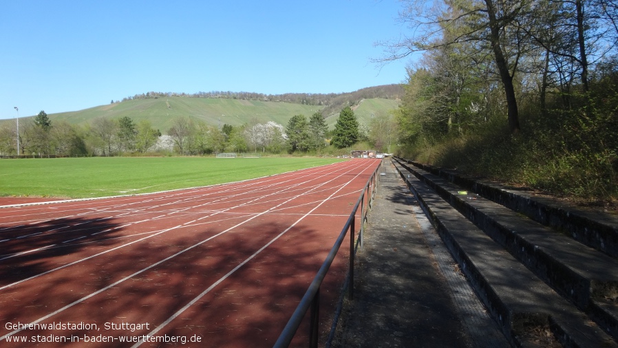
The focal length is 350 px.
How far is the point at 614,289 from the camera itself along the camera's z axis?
2.61 m

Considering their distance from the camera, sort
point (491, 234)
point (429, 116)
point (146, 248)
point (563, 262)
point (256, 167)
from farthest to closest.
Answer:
point (256, 167) > point (429, 116) > point (146, 248) > point (491, 234) > point (563, 262)

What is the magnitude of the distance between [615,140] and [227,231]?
7129 mm

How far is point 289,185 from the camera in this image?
19.5m

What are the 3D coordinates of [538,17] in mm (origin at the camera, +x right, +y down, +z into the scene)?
(5543, -3773, 8516)

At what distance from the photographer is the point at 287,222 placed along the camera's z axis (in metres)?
9.10

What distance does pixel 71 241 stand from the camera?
294 inches

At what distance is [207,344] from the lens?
3.32 meters

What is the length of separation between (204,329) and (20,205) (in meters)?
13.1

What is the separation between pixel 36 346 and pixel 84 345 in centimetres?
47

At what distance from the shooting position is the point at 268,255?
6.13m

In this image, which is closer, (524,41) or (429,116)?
(524,41)

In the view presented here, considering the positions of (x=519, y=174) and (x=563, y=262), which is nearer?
(x=563, y=262)

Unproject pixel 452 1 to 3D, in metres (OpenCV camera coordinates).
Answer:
(4.58, -5.49, 11.25)

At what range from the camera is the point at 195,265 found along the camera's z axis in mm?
5621

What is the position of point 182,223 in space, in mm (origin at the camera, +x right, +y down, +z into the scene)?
(-3272, 1277, 9086)

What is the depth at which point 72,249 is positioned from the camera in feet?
22.4

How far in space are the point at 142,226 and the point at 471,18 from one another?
1092 centimetres

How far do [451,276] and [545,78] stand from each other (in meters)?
8.43

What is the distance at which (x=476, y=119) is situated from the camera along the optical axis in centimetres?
2100

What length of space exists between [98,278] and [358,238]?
3926 mm

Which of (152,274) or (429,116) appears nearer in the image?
(152,274)

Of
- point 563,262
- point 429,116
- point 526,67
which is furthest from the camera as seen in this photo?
point 429,116
